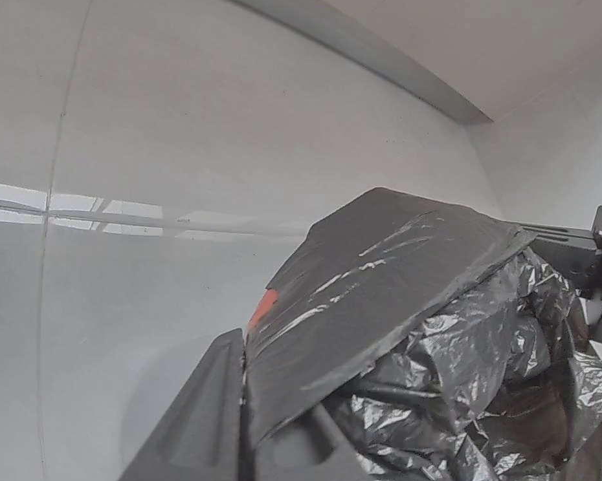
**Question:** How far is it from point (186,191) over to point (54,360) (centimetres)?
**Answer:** 21 cm.

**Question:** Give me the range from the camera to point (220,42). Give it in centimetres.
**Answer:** 45 cm.

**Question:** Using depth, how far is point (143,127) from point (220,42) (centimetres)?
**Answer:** 23 cm.

